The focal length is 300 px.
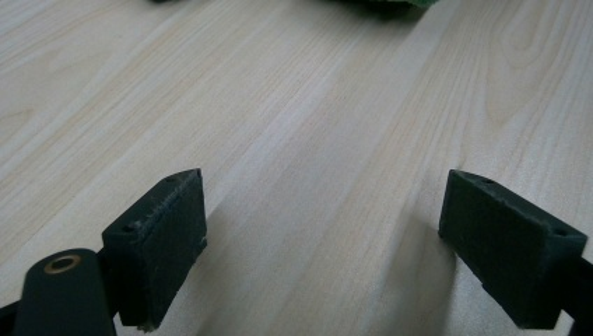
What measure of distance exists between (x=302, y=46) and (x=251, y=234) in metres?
0.093

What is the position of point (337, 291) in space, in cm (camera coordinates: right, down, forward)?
(1.3, 3.8, 9.3)

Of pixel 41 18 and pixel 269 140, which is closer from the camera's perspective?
pixel 269 140

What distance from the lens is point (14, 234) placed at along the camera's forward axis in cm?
10.2

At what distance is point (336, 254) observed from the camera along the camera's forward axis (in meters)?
0.098

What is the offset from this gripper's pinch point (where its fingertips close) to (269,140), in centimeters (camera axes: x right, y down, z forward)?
(-2.1, -1.7, 0.7)

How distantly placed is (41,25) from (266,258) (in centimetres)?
16.6

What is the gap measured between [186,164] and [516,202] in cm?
10.2

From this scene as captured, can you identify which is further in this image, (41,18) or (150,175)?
(41,18)

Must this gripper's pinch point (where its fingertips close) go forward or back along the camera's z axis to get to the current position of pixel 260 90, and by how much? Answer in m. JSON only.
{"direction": "forward", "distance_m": 0.020}

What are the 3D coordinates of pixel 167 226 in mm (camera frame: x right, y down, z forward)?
(-29, 13, 68)

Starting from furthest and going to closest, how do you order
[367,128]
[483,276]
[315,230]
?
[367,128], [315,230], [483,276]

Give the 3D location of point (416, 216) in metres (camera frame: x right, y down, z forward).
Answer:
(0.042, 0.017, 0.105)

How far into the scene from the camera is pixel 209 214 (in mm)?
105

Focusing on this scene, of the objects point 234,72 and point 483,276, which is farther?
point 234,72

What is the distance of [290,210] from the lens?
106 millimetres

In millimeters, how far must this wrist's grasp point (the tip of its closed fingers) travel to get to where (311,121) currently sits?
29

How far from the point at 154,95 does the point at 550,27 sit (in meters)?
0.196

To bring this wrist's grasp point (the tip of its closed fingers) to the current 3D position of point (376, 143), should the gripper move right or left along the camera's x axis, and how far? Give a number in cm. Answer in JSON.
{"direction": "right", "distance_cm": 2.1}

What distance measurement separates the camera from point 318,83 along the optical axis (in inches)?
5.28

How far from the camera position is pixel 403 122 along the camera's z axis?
0.124 metres

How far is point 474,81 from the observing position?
13.5 centimetres

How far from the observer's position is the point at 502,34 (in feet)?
0.493

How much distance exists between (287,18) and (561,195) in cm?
14.1

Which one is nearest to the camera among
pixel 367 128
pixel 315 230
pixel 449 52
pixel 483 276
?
pixel 483 276

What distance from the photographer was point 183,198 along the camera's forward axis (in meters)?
0.077

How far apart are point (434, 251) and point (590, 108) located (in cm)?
9.9
